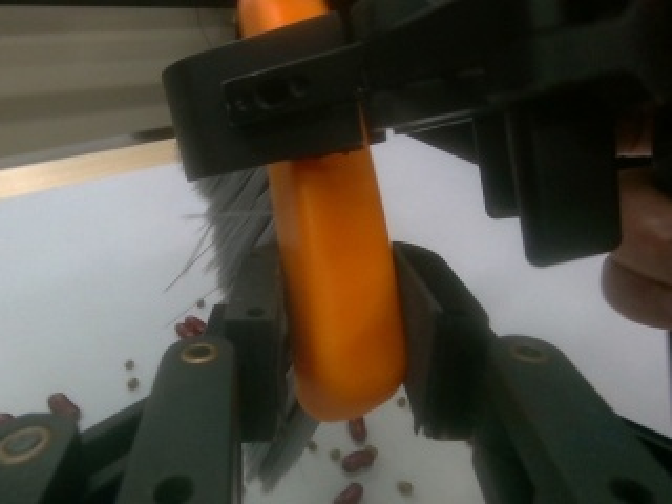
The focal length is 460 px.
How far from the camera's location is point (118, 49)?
51.78 inches

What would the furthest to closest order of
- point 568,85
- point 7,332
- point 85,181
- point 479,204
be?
point 479,204 > point 85,181 > point 7,332 > point 568,85

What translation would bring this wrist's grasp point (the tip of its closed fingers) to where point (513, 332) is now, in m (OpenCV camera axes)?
(0.111, 0.043, 0.181)

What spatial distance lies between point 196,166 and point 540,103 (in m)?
0.070

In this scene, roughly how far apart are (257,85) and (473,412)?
0.073 m

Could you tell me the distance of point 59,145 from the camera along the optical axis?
4.355 ft

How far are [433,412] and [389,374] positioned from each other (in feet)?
0.038

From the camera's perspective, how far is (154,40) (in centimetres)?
137.1

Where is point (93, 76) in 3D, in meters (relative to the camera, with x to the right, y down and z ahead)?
(-0.728, -0.527, 1.301)

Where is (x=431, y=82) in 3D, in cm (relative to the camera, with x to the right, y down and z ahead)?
(1.7, -3.1, 8.5)

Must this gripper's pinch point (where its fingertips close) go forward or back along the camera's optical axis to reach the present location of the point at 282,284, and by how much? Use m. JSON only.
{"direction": "back", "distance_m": 0.025}

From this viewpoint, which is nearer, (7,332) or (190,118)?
(190,118)

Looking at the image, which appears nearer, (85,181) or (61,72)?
(85,181)

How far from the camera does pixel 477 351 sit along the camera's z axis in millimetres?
76

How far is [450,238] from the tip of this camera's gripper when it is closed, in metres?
0.285

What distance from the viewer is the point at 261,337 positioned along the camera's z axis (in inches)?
2.85

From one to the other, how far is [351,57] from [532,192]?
45mm

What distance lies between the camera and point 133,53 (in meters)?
1.347

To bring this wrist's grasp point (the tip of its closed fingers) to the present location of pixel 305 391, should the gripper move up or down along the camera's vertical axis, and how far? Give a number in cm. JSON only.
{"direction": "down", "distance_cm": 2.0}

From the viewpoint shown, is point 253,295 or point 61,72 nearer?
point 253,295

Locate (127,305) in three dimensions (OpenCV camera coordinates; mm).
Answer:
(-124, 32, 260)

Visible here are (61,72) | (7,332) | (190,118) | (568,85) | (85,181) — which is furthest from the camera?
(61,72)

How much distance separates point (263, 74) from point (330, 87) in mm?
14

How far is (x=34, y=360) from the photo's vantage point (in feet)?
0.715

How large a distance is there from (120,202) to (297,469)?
0.260m

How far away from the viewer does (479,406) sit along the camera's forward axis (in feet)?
0.251

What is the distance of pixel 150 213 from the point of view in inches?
13.64
